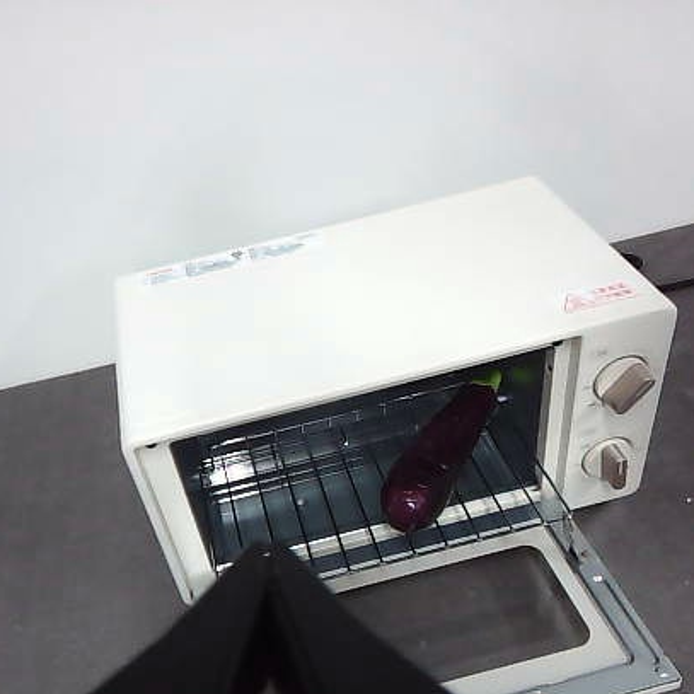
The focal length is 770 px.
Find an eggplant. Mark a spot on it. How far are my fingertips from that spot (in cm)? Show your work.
Where the fingertips would meet: pixel (273, 596), depth ≈ 12.3 cm
Eggplant: pixel (418, 485), depth ≈ 52.8 cm
Ahead = object depth - fingertip depth = 52.8 - 12.3 = 40.5 cm
Right of the fingertips ≈ 10.2 cm
Down from the fingertips ≈ 2.1 cm
Total distance = √(ahead² + right² + down²) = √(40.5² + 10.2² + 2.1²) = 41.8 cm
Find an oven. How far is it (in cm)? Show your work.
Position in the image: (285, 365)
Opposite edges: (123, 451), (649, 444)
Size in pixels = √((649 - 123)² + (451 - 444)²) = 526 px
True size ≈ 37.7 cm
Distance from the camera = focal length × true size / size in pixels = 770 × 37.7 / 526 = 55.2 cm
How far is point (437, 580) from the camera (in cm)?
61.2
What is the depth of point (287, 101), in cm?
76.4
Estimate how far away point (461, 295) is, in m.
0.529
